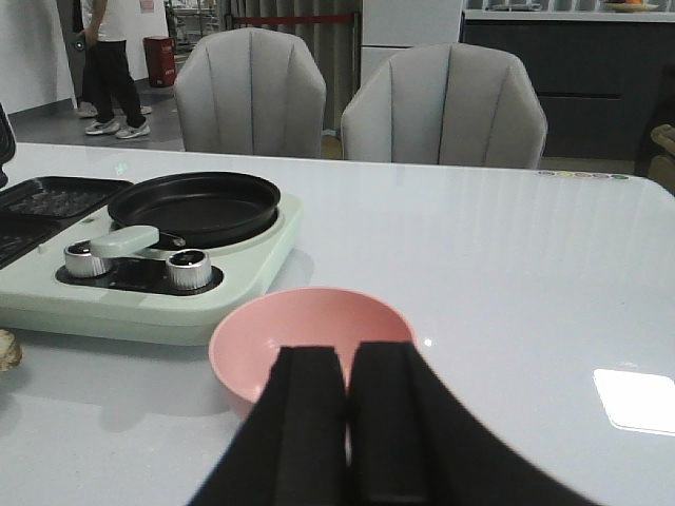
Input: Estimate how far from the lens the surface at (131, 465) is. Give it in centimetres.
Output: around 31.9 centimetres
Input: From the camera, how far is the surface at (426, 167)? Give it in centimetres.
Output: around 87.8 centimetres
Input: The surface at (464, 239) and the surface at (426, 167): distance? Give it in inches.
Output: around 11.5 inches
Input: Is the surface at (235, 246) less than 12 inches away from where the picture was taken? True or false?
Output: false
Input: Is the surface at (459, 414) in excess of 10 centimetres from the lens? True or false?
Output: false
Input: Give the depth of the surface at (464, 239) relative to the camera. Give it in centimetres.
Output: around 61.4 centimetres
